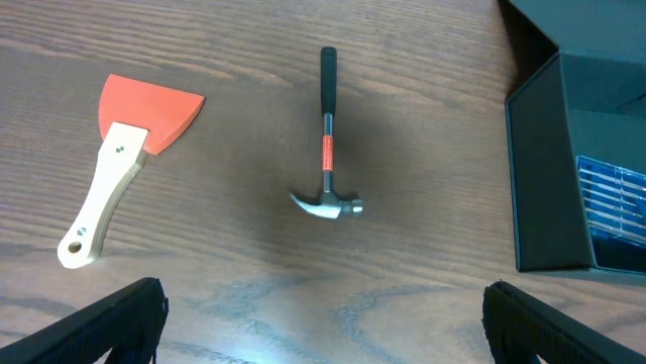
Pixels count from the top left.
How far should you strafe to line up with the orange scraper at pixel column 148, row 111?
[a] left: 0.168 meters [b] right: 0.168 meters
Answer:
a
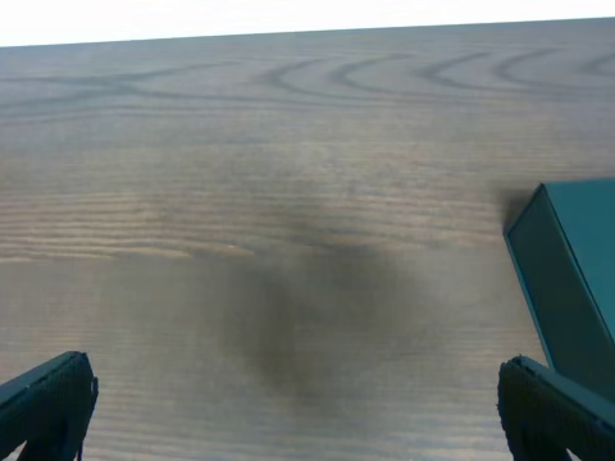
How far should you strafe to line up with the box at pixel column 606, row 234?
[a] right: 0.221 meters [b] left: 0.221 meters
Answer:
a
